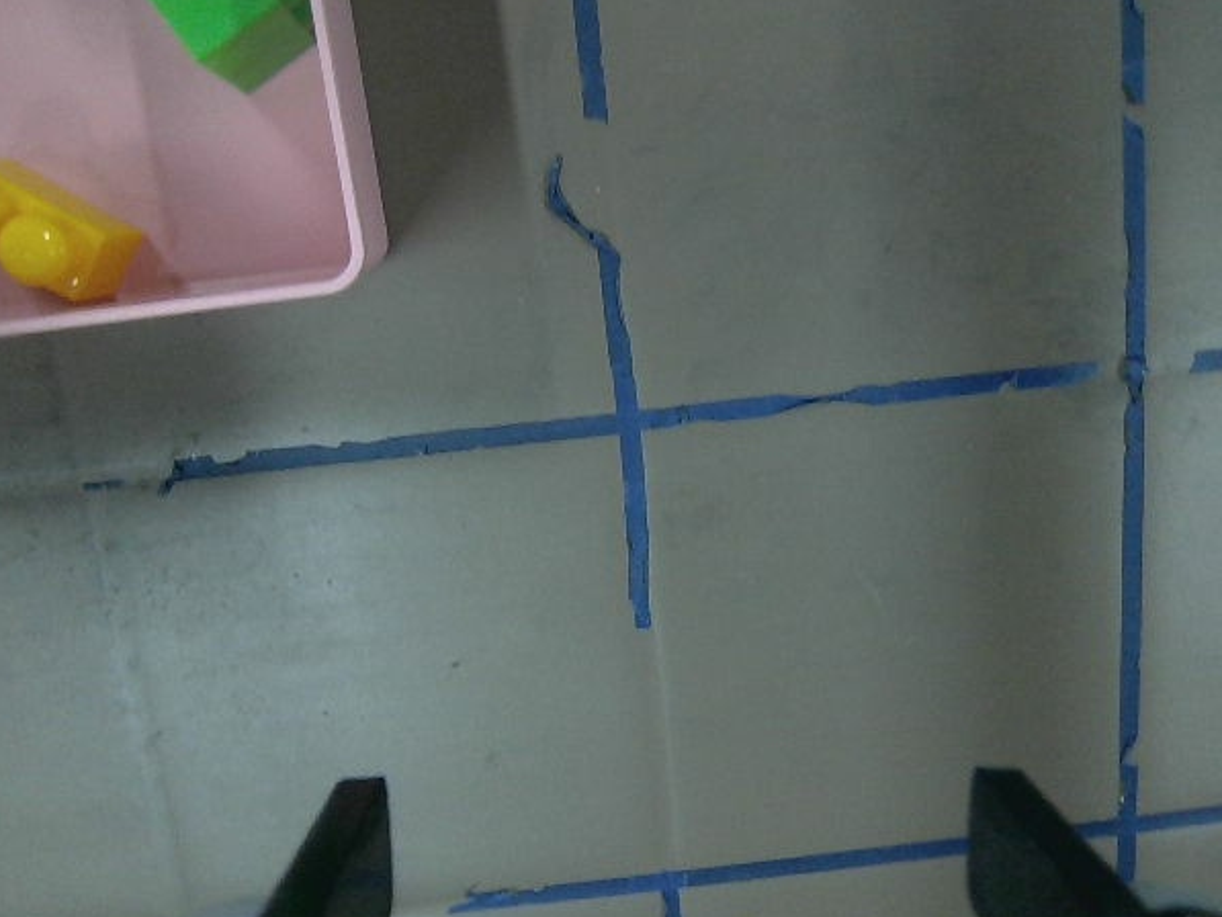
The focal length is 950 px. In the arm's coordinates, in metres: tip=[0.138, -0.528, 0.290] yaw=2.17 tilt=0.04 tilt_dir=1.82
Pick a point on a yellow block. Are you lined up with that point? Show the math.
Yellow block: at (56, 242)
Spot straight below the gripper: (607, 499)
Gap right in the image ≈ -0.211 m
Gap up in the image ≈ 0.117 m
Image right, in the arm's axes = (cos(yaw), sin(yaw)) = (cos(2.17), sin(2.17)) = (-0.564, 0.826)
Image up, in the arm's axes = (-sin(yaw), cos(yaw)) = (-0.826, -0.564)
Move = gap right * image right + gap up * image up = -0.211 * (-0.564, 0.826) + 0.117 * (-0.826, -0.564) = (0.022, -0.240) m
Goal = tip + move = (0.138, -0.528) + (0.022, -0.240) = (0.160, -0.768) m
Distance to move = sqrt(0.022^2 + (-0.240)^2) = 0.241 m
Lined up (within 0.02 m)? 0.241 >= 0.02, so no
